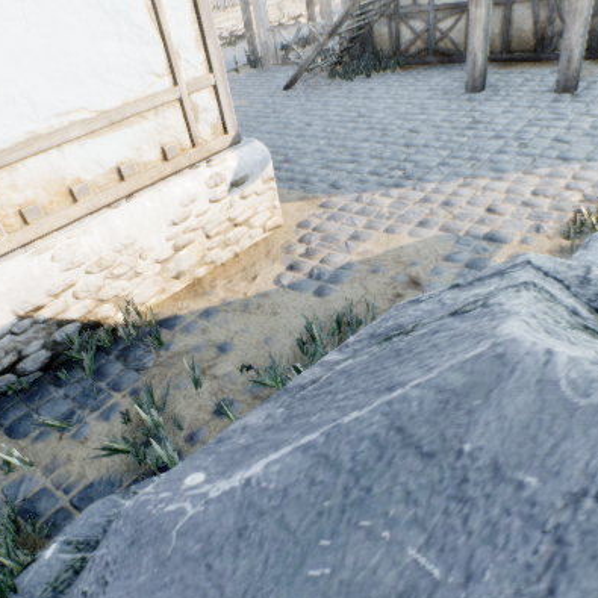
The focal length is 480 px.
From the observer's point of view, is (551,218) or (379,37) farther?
(379,37)

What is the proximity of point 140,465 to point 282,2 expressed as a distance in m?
35.8

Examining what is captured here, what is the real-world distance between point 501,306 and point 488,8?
309 inches

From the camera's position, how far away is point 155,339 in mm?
4236

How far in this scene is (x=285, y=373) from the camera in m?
3.48

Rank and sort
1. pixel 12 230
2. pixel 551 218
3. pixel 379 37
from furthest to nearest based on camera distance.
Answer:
pixel 379 37
pixel 551 218
pixel 12 230

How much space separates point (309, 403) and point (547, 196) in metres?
4.48

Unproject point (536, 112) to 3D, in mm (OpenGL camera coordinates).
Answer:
(3358, 2632, -7226)

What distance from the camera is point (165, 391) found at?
3.52 meters

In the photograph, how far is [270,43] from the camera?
516 inches

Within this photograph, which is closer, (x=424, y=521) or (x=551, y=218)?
(x=424, y=521)

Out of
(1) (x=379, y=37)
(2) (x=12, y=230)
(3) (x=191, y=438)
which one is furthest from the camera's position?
(1) (x=379, y=37)

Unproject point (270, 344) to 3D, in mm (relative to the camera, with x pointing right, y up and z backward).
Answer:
(-246, -381, -3956)

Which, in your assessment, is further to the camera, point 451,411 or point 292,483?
point 292,483

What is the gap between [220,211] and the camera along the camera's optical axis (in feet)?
16.1

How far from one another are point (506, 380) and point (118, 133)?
3.94m

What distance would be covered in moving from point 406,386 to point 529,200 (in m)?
4.44

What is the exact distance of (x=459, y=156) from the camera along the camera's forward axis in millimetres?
6416

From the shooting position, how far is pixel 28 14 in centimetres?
346

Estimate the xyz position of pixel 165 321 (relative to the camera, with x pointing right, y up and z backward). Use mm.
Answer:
(-1250, -220, -4436)

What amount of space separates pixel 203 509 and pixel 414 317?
3.70ft

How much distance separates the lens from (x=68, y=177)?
401 centimetres

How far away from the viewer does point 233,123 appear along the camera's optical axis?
197 inches
